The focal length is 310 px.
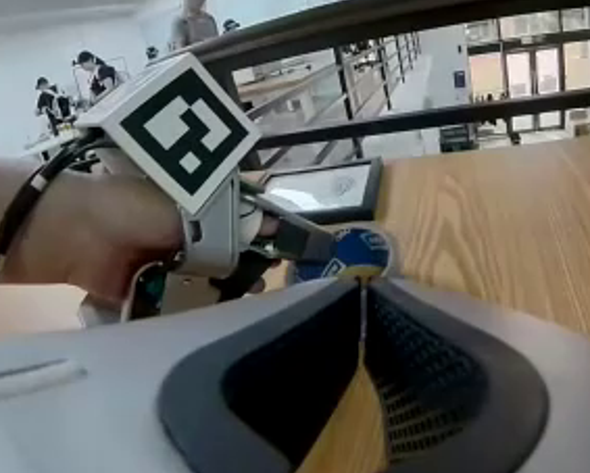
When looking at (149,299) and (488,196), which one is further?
(488,196)

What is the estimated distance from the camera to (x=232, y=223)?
179mm

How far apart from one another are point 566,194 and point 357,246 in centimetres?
23.7

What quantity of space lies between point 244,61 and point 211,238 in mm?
551

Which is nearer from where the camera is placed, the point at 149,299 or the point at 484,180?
the point at 149,299

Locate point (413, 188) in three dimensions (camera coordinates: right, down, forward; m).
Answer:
(0.151, -0.057, 0.383)

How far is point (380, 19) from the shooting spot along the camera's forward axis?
0.421 metres

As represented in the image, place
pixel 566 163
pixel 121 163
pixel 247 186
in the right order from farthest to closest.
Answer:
pixel 566 163, pixel 247 186, pixel 121 163

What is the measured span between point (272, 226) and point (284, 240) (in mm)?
15

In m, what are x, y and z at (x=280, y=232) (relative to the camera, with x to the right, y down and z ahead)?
(-0.010, -0.003, 0.222)

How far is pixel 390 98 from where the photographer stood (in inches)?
117.96

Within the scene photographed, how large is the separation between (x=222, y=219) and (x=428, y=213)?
0.801 feet

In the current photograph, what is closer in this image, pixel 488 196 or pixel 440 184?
pixel 488 196

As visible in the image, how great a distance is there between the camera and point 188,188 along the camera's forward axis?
162 mm

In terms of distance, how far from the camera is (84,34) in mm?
5272

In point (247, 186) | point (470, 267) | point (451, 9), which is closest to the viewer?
point (247, 186)

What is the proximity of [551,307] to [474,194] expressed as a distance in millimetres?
171

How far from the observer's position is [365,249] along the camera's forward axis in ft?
0.853

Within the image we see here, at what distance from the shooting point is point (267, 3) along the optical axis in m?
4.620

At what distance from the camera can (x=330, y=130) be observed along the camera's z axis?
0.617 metres

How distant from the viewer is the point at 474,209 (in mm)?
307

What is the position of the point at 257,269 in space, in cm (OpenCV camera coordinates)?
(-2.7, 2.4, 23.7)

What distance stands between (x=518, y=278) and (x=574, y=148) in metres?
0.255
